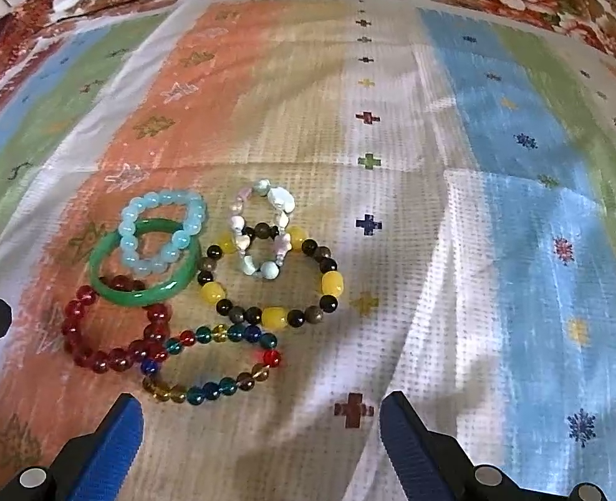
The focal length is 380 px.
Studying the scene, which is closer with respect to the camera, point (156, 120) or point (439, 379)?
point (439, 379)

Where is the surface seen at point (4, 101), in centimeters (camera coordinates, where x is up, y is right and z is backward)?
(25.9, -45.9, -42.9)

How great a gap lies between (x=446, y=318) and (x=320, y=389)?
0.080 meters

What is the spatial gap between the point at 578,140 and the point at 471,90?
0.390ft

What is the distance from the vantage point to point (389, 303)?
206 mm

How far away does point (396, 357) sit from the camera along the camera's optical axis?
188mm

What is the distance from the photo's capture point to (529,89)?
0.350 metres

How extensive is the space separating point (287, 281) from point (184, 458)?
112 mm

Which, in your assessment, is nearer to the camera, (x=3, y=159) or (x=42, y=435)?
(x=42, y=435)

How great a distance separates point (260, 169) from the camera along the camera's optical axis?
0.898 feet

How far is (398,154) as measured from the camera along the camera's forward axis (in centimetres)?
27.6

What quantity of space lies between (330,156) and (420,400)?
0.586 feet

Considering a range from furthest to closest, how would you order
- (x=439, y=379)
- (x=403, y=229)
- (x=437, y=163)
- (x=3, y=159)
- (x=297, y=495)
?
(x=3, y=159), (x=437, y=163), (x=403, y=229), (x=439, y=379), (x=297, y=495)

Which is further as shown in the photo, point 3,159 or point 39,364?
point 3,159

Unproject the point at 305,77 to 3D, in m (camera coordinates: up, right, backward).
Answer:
(0.172, 0.001, -0.352)

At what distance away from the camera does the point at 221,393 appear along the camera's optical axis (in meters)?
0.181

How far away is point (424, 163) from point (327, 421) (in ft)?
0.631

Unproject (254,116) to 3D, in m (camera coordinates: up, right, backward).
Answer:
(0.117, -0.044, -0.315)

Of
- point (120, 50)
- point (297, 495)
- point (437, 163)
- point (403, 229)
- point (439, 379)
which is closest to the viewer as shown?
point (297, 495)

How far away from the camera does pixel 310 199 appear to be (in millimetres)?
253

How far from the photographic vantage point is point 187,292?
219 mm

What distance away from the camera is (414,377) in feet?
0.596

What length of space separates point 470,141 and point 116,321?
0.291 metres
